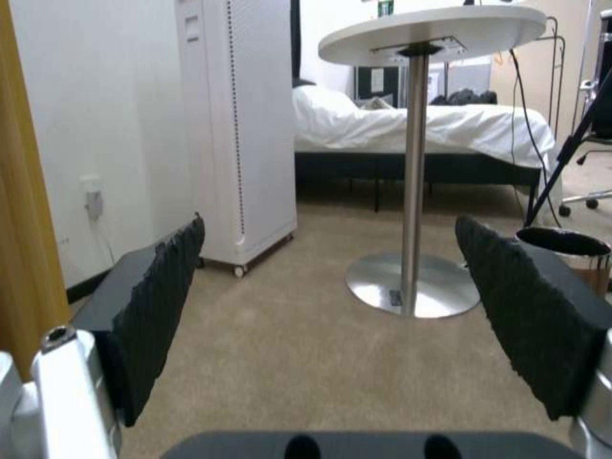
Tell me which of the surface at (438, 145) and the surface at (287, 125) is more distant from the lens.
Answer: surface at (438, 145)
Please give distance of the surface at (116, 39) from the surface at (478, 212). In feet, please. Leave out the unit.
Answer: 6.9
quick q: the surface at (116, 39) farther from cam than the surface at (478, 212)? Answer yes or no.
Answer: No
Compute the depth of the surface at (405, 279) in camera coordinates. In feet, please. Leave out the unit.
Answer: 3.9
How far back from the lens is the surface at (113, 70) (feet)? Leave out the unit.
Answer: 4.3
